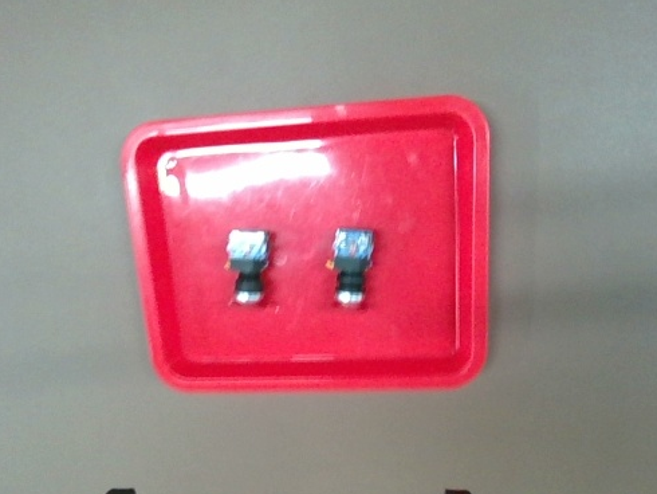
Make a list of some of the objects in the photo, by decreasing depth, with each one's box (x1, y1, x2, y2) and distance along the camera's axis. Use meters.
1. small blue electronic component: [227, 230, 271, 305]; 0.492 m
2. red plastic tray: [122, 97, 489, 391]; 0.481 m
3. small blue electronic component: [331, 228, 374, 306]; 0.478 m

